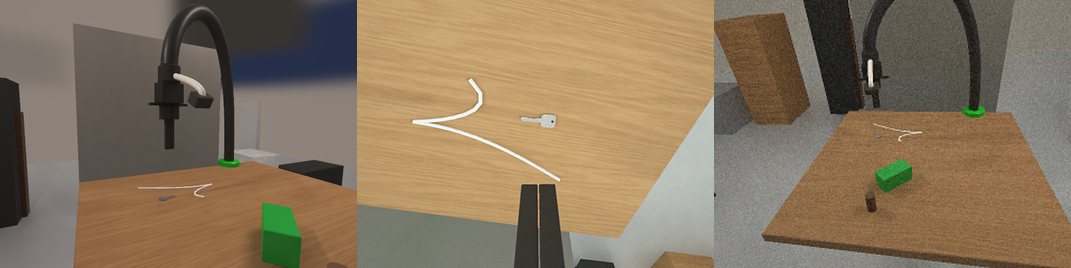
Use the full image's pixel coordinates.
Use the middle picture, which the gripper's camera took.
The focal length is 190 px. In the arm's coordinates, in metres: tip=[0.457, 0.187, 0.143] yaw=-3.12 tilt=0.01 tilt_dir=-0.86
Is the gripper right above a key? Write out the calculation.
Key: pixel (542, 120)
Spot straight below the gripper: (538, 114)
Error right in the picture ≈ 0.006 m
Error up in the picture ≈ -0.006 m
Picture right, in the arm's axes = (cos(yaw), sin(yaw)) = (cos(-3.12), sin(-3.12)) = (-1.000, -0.022)
Picture up, in the arm's axes = (-sin(yaw), cos(yaw)) = (0.022, -1.000)
Move = error right * picture right + error up * picture up = 0.006 * (-1.000, -0.022) + (-0.006) * (0.022, -1.000) = (-0.006, 0.006) m
New position = tip + move = (0.457, 0.187) + (-0.006, 0.006) = (0.451, 0.193) m
Distance to move = sqrt((-0.006)^2 + 0.006^2) = 0.008 m
Lined up (within 0.02 m)? 0.008 < 0.02, so yes
